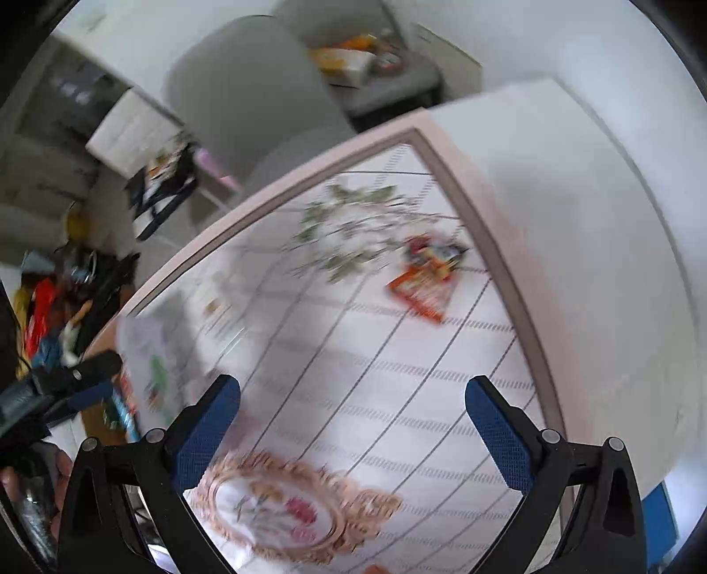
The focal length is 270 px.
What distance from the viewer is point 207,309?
394 millimetres

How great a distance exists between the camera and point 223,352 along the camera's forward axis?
1.230 ft

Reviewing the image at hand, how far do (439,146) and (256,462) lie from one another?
52.3 cm

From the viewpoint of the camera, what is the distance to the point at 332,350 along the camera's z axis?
1.082 ft

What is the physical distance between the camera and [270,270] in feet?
1.212

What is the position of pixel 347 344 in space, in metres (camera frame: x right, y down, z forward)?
(-0.009, 0.052, 0.326)

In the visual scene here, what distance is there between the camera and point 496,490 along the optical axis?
24.6 centimetres

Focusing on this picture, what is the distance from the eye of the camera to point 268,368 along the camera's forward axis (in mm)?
351

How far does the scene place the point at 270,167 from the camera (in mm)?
770

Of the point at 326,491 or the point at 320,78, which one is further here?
the point at 320,78

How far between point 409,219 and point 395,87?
0.709m

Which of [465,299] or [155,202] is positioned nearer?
[465,299]

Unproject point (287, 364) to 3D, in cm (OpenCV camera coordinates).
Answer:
(-8.7, 8.3, 34.4)

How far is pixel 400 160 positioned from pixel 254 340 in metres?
0.321

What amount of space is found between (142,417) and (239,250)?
0.294 metres

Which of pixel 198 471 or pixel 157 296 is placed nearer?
pixel 198 471

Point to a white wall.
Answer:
(637, 99)

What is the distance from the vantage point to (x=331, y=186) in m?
0.359
